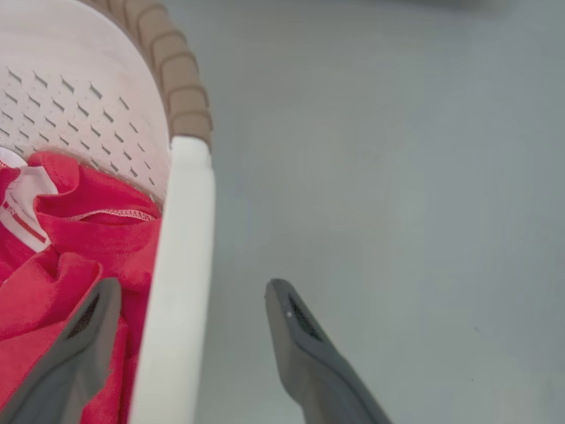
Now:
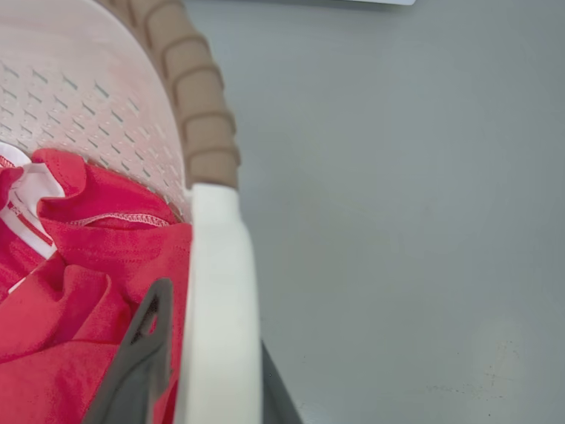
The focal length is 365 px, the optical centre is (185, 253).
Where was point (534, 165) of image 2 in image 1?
[460, 144]
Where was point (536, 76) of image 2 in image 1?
[453, 73]
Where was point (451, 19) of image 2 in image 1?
[380, 34]
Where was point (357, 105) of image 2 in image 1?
[310, 106]
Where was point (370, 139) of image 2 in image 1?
[323, 132]
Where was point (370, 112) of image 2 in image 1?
[321, 111]
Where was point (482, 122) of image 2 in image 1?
[413, 113]
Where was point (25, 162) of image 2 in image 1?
[22, 164]
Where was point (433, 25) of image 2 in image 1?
[366, 39]
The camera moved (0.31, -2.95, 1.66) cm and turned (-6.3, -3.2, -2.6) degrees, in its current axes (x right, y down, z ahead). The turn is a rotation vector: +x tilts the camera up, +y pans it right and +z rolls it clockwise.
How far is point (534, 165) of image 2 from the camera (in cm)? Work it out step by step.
Match in image 1: (460, 144)
Lens distortion: too large to triangulate
Depth ≈ 14.7 cm
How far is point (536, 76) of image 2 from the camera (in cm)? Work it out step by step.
Match in image 1: (453, 73)
Lens distortion: too large to triangulate
Depth ≈ 14.7 cm
